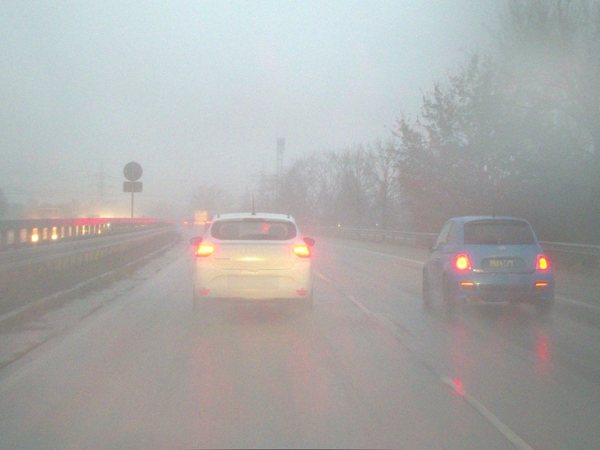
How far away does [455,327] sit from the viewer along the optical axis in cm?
1804

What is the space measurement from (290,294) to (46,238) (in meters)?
10.7

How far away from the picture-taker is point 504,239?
18.1 m

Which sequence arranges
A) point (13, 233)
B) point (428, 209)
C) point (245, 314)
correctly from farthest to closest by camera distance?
point (13, 233) → point (428, 209) → point (245, 314)

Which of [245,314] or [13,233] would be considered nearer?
[245,314]

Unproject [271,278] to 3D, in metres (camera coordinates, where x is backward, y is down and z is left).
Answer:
(-17.06, 0.71, 0.38)

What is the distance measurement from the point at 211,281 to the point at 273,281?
0.82 meters

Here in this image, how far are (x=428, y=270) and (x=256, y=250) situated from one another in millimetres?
2584

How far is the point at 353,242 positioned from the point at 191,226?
2.16 m

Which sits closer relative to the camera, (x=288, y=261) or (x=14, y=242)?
(x=288, y=261)

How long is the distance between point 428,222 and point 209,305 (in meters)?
3.34

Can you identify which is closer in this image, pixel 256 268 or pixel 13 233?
pixel 256 268

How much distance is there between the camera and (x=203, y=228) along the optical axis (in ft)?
56.2

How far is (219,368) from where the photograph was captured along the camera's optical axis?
17.0m

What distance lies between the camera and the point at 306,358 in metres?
17.1

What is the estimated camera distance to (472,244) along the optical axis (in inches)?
712

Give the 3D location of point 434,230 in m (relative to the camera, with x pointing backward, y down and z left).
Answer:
(-18.14, 0.07, -1.90)

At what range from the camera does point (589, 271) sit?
1791 cm

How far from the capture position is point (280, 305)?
17.1m

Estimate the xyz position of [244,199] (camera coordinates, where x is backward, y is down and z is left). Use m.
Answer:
(-17.13, -0.33, 0.74)

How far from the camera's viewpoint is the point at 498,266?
17963 millimetres

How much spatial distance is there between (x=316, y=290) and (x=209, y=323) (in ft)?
4.90

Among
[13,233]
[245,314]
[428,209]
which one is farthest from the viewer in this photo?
[13,233]
